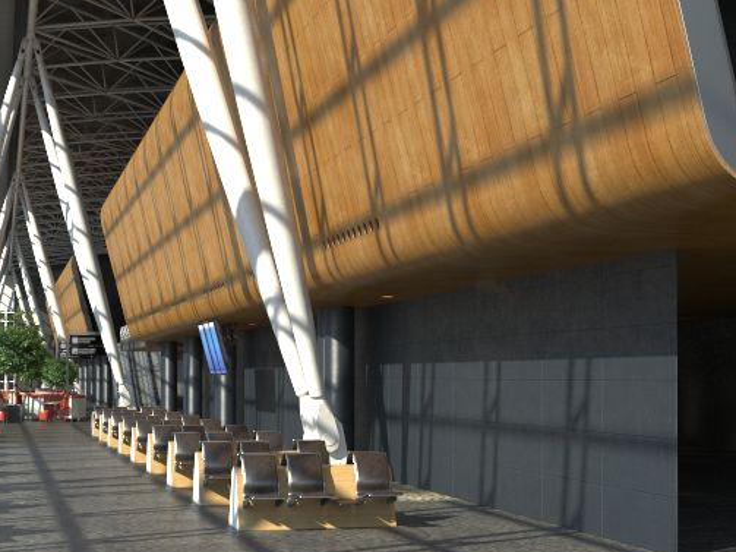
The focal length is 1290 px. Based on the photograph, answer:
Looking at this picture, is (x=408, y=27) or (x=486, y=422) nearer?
(x=408, y=27)

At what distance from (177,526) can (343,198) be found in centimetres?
495

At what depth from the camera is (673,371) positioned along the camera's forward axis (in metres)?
12.8

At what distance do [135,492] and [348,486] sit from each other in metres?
5.42

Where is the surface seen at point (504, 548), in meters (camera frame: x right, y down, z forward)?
(1.41, 2.81, 13.21)

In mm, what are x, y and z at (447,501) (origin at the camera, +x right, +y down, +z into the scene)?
(1123, 3204, 18186)

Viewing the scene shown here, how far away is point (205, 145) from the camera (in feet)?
83.2

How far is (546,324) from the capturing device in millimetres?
15746

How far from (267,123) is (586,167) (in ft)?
29.2

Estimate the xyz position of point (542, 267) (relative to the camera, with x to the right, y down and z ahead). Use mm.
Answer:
(2008, -93, 14983)

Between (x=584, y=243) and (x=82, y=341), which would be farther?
(x=82, y=341)

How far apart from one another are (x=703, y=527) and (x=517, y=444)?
260 centimetres

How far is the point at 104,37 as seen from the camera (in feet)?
196

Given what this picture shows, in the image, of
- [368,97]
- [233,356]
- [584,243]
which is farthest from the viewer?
[233,356]

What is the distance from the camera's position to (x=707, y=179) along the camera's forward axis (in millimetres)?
9157

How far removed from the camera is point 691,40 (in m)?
8.87

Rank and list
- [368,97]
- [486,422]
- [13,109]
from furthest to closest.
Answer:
[13,109], [486,422], [368,97]

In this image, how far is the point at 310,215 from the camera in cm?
1906

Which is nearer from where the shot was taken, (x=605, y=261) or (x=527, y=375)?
(x=605, y=261)

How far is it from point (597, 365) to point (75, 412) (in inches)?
1514

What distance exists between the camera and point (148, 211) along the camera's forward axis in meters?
35.0

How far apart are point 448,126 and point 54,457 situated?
17.4 meters

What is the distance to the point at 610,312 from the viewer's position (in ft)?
46.3
